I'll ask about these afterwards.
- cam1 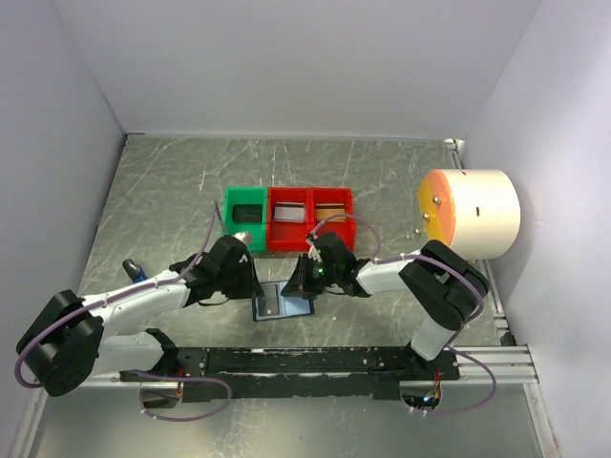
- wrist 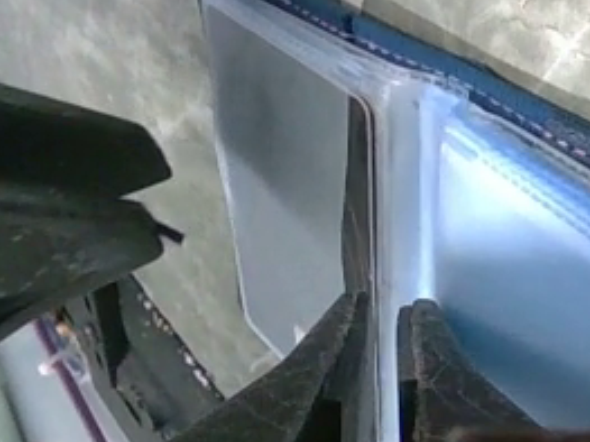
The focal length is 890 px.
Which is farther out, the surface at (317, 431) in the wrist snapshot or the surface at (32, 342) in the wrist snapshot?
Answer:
the surface at (32, 342) in the wrist snapshot
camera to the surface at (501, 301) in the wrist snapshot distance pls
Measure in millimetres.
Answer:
134 millimeters
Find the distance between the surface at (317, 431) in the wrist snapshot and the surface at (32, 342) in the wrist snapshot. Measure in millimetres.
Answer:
586 millimeters
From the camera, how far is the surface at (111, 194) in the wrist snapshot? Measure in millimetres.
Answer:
201 millimeters
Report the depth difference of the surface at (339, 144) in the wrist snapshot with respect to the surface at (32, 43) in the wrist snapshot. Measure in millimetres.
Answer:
-192 millimeters
